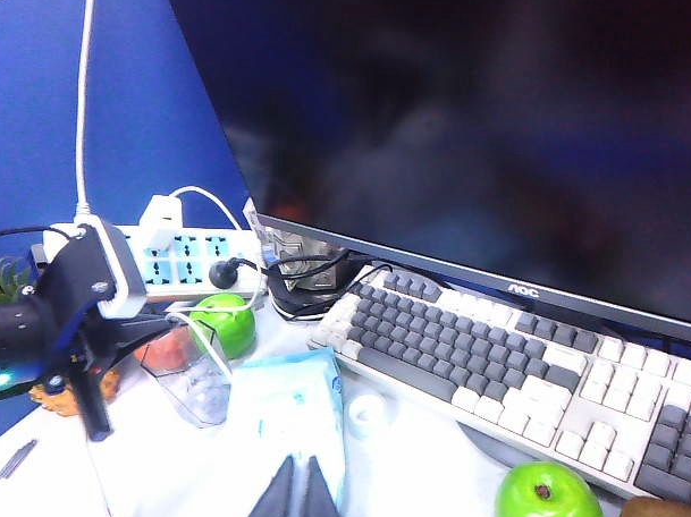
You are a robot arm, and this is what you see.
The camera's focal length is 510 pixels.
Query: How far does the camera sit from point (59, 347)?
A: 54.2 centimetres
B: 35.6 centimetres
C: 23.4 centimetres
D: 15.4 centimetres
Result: B
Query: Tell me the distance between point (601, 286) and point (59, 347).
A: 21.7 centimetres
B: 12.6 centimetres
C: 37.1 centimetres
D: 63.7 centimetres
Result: C
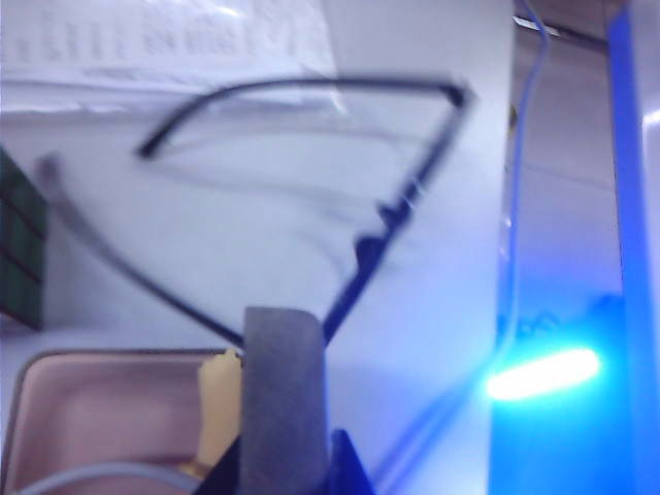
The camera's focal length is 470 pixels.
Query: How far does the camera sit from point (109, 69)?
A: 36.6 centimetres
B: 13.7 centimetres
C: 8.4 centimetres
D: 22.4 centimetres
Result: D
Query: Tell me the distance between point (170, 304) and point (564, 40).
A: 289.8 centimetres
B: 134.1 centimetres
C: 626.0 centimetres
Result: B
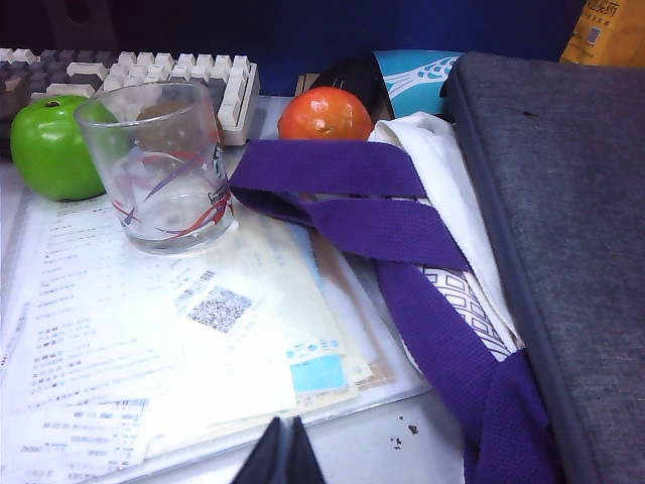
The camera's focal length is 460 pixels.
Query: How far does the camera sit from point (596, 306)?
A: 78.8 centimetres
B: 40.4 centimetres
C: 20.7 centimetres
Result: C
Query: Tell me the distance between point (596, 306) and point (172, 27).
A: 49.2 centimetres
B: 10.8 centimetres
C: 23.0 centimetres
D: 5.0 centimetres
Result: A
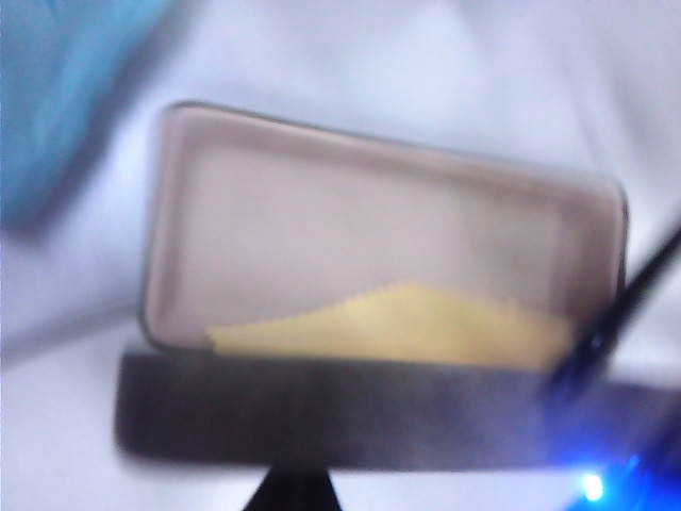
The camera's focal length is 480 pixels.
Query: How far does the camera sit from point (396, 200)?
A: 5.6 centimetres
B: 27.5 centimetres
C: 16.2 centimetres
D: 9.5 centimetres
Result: C
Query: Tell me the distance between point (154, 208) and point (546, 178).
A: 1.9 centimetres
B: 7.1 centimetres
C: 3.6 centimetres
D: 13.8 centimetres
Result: D
